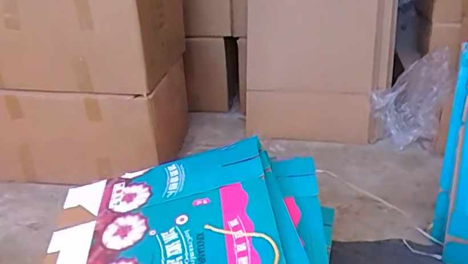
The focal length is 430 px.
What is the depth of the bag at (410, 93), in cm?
146.4
